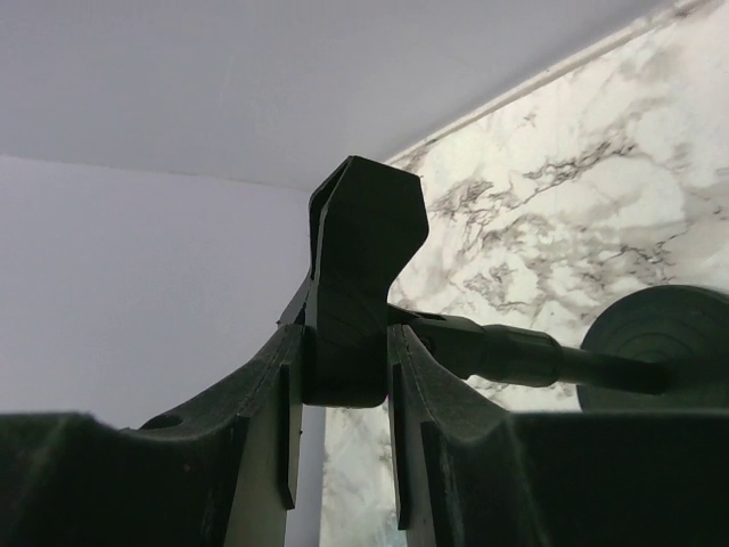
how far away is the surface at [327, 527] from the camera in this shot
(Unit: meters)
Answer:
That's 0.769 m.
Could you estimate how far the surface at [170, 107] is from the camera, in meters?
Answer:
The camera is 0.498 m from the surface at [170, 107].
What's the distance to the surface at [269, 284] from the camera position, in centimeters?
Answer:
Somewhere near 81.9 cm.
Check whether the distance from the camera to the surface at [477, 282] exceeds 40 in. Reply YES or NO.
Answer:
NO
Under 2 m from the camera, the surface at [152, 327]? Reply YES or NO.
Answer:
YES
